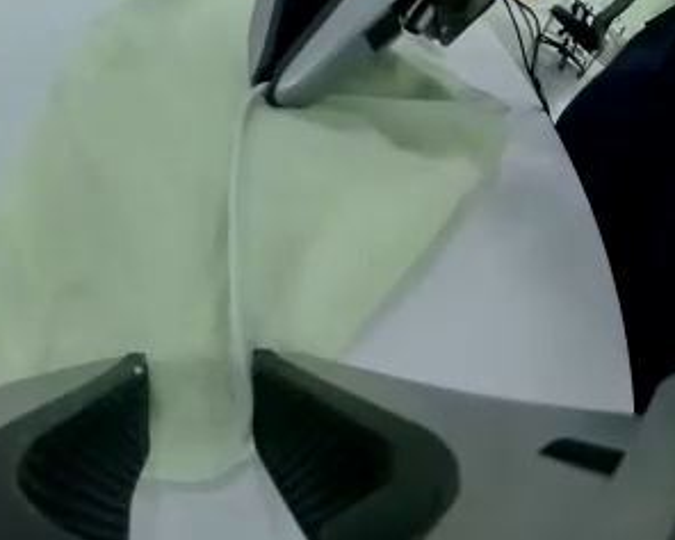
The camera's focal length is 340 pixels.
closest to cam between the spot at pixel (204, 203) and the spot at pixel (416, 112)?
the spot at pixel (204, 203)
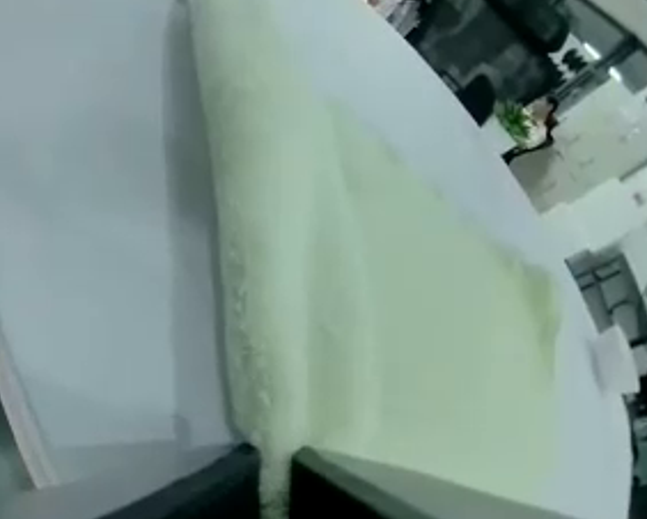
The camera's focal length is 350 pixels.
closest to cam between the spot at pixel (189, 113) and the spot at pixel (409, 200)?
the spot at pixel (189, 113)
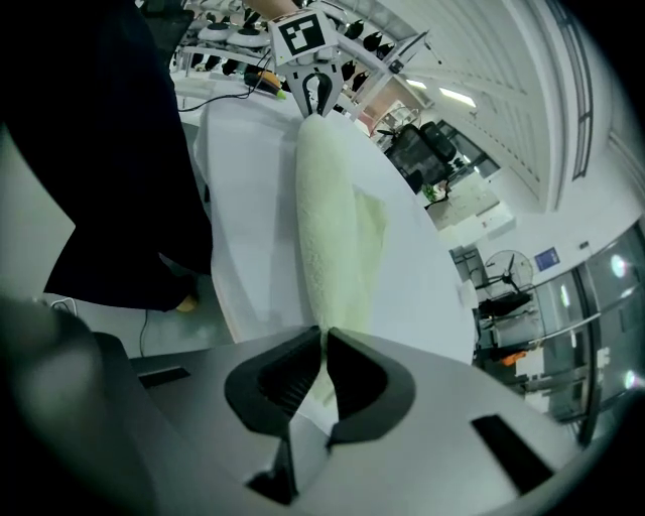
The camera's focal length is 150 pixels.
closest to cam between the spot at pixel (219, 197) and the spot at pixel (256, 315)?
the spot at pixel (256, 315)
